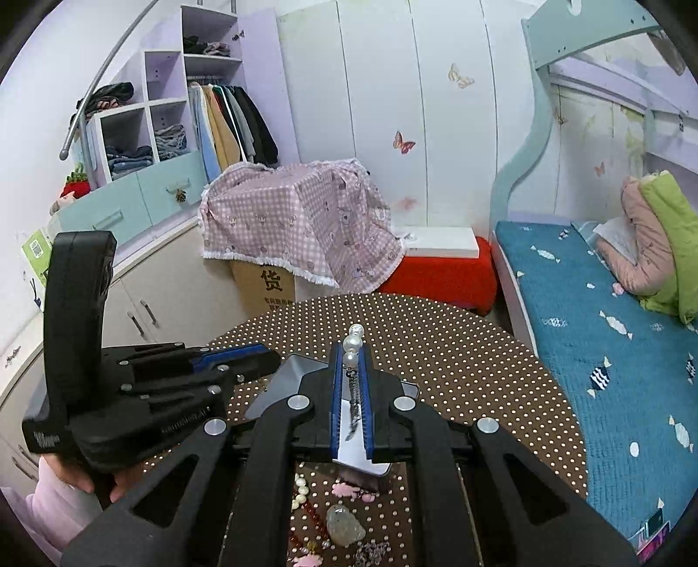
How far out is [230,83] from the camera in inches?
47.10

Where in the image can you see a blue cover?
(610, 349)

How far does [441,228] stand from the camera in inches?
57.37

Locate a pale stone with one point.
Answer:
[345,526]

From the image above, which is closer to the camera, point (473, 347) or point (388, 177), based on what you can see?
point (473, 347)

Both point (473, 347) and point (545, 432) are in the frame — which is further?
point (473, 347)

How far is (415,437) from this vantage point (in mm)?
62

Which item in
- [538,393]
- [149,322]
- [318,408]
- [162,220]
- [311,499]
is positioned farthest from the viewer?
[162,220]

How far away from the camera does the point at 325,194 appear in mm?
1047

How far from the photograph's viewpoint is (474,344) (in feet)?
1.09

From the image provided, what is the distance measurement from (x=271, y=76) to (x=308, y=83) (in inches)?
9.11

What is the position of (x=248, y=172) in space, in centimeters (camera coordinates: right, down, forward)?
(-49.7, -55.0, 118.6)

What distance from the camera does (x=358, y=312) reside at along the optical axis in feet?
1.42

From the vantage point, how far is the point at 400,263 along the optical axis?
4.267 feet

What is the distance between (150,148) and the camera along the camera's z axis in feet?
2.51

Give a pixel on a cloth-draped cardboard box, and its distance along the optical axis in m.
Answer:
(271, 279), 1.111 m

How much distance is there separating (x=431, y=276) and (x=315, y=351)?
3.360 feet

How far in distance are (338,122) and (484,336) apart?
1.39 m

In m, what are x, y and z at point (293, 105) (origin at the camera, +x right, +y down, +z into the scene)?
(-0.320, -1.035, 1.287)

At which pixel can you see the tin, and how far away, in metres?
(288, 375), 0.279 metres

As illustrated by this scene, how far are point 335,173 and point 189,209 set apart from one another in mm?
674
